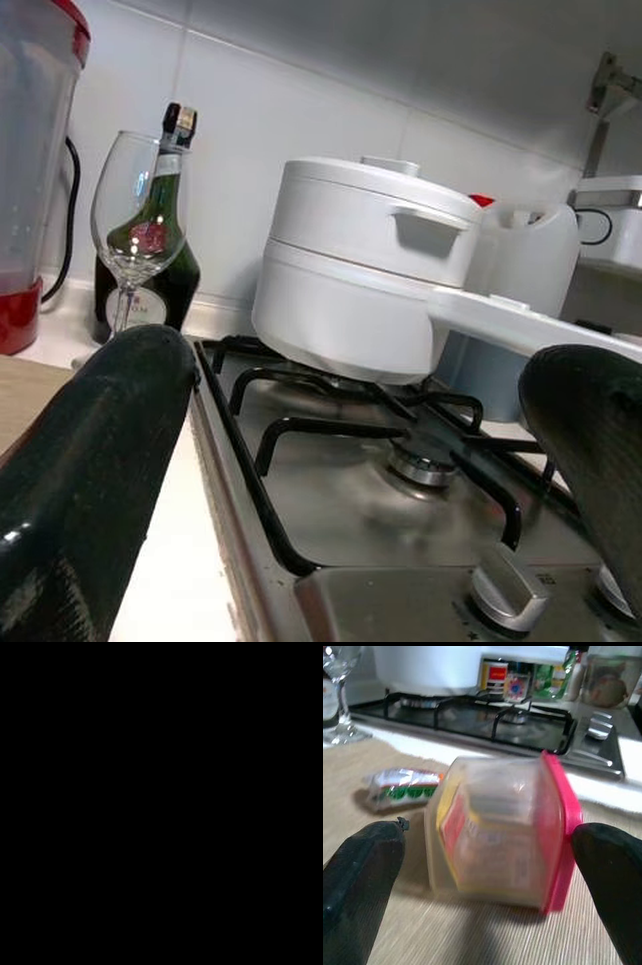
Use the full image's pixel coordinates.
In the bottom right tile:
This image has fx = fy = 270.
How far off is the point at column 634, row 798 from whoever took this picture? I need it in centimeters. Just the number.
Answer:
29.5
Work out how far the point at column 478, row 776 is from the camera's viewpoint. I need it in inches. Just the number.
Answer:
6.9
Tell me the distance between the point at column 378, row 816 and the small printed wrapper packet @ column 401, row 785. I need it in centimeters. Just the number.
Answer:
3.0
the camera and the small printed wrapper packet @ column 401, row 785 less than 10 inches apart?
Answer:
yes
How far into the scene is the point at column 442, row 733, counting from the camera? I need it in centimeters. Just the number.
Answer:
39.1
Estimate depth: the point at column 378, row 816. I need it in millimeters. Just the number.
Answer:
206
